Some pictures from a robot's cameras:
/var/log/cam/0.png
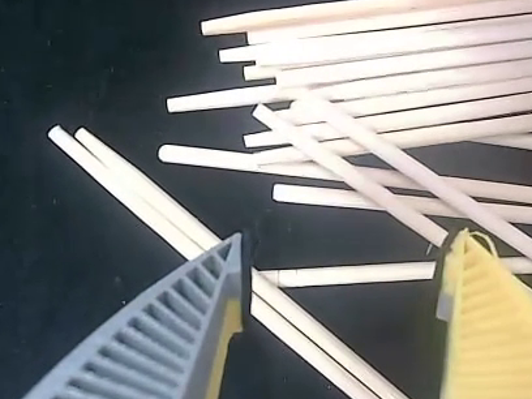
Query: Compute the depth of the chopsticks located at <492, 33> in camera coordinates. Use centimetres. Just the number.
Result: 18.7
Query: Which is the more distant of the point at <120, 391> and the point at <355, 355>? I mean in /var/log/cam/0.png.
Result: point at <355, 355>
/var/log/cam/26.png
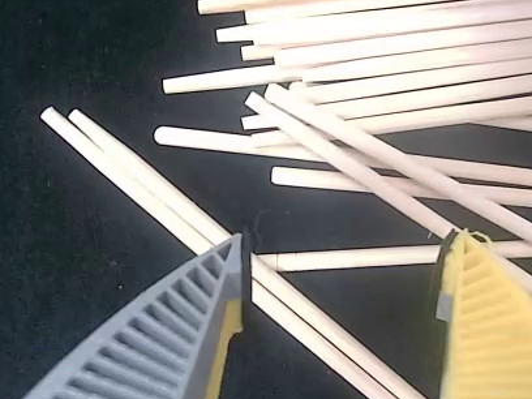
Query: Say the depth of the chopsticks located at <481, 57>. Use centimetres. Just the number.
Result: 18.4
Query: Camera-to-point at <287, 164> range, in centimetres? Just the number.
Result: 19.3
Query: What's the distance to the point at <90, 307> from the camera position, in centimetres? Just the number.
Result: 20.1
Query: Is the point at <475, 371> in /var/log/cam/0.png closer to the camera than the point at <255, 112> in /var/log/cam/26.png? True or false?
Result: True.
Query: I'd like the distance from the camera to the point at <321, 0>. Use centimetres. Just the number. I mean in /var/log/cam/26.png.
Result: 18.6
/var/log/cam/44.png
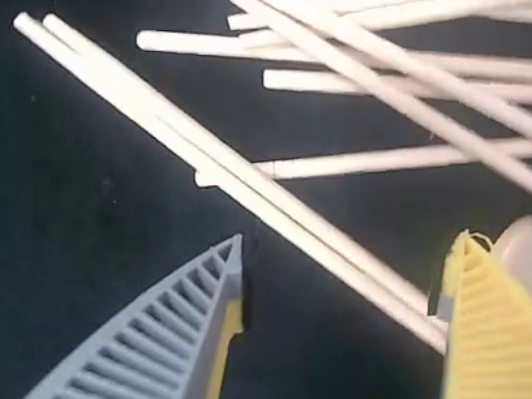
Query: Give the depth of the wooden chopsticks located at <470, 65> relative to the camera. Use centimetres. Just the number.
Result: 17.4
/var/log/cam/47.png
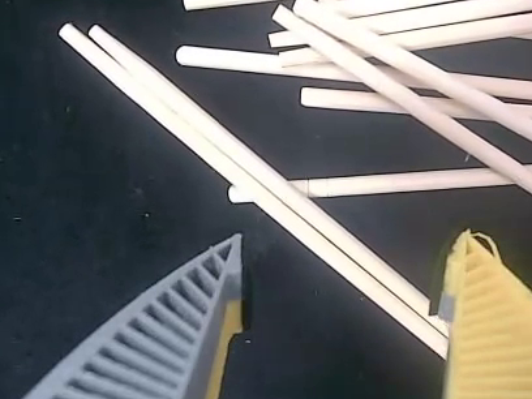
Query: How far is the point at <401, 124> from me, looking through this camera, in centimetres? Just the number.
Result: 18.0
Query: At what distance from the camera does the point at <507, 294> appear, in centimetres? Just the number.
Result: 11.1
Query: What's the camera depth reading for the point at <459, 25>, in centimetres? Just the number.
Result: 17.1
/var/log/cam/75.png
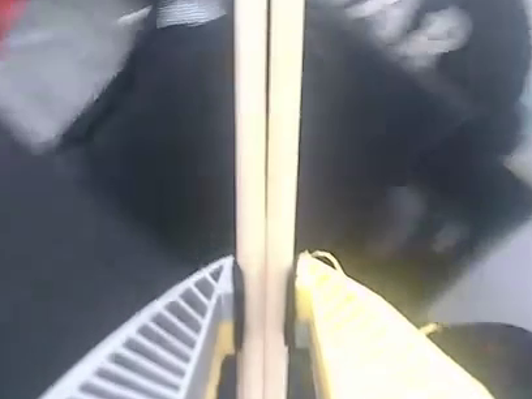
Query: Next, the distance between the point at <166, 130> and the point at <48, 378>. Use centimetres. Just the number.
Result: 41.8
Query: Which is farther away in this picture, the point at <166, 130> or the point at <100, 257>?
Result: point at <166, 130>
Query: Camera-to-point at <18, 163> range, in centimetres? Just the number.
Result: 50.9
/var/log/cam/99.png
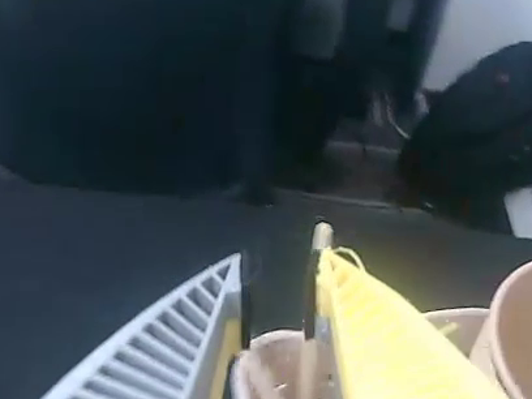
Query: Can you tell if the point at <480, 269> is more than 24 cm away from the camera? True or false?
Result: True.
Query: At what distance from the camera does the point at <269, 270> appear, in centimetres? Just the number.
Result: 42.2
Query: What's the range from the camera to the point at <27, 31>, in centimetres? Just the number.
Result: 65.1
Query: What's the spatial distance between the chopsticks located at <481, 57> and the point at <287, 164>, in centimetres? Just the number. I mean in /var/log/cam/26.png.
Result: 7.1
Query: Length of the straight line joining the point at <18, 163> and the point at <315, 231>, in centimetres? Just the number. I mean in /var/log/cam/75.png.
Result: 37.5
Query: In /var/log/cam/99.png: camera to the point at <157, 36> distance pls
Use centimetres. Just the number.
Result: 63.7
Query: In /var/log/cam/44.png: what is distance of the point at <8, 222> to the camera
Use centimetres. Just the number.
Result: 19.8
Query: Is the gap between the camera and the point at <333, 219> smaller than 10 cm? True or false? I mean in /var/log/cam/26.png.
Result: False.
